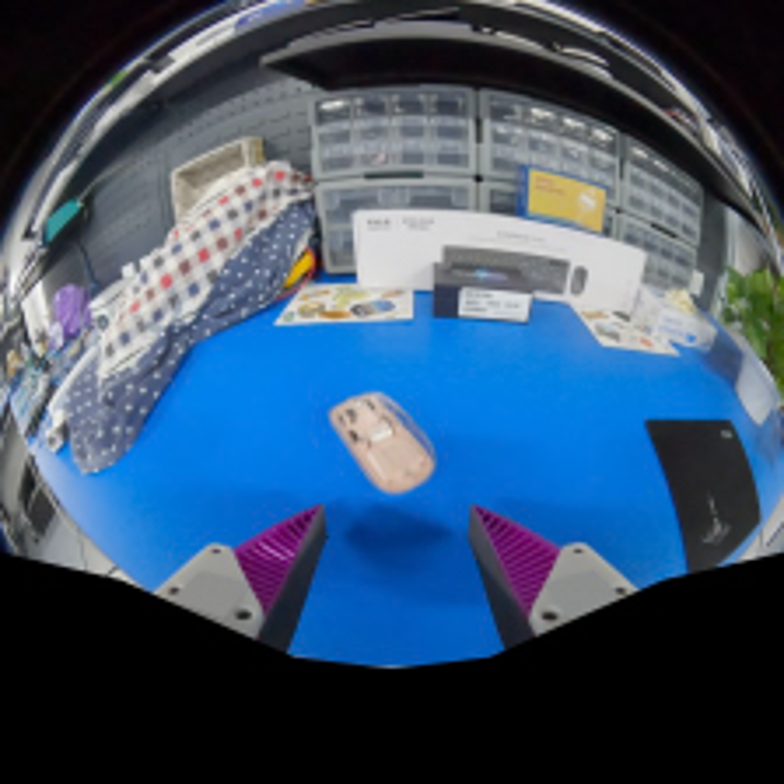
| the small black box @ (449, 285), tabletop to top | 0.055 metres |
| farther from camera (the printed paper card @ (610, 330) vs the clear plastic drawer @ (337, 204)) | the clear plastic drawer |
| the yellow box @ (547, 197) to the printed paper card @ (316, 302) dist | 0.421 metres |
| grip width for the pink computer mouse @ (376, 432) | 0.052 metres |
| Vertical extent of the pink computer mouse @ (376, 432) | 0.021 metres |
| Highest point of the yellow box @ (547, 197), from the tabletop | 0.219 metres |
